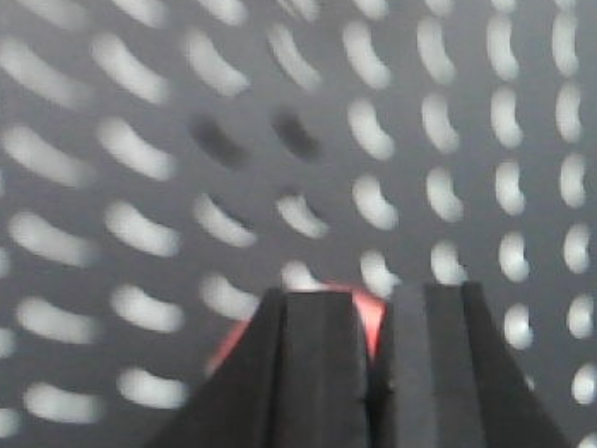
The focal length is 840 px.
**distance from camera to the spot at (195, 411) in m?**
0.085

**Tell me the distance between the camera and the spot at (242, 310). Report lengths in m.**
0.172

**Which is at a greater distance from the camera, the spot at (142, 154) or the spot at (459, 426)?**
spot at (142, 154)

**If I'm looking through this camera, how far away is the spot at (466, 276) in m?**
0.184

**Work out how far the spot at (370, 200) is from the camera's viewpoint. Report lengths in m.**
0.173

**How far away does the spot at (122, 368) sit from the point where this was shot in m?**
0.167

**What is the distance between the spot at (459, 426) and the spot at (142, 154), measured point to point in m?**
0.099

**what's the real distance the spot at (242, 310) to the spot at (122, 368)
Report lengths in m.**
0.024

